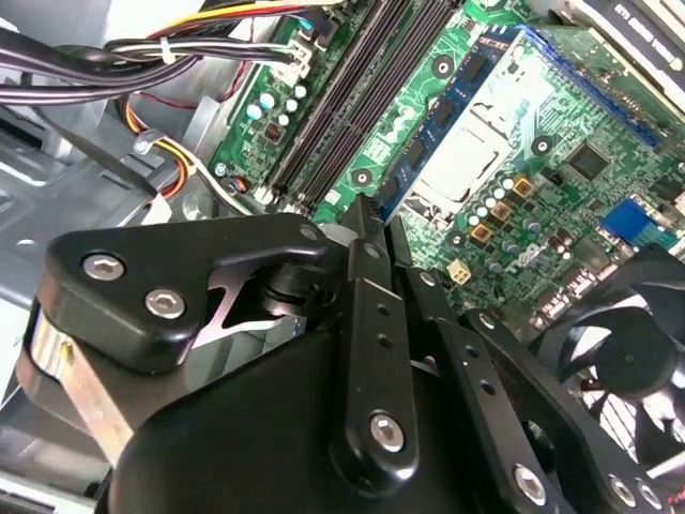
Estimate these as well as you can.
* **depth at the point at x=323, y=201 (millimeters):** 265
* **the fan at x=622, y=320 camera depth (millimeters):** 213
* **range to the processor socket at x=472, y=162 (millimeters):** 244
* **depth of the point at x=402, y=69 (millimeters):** 222
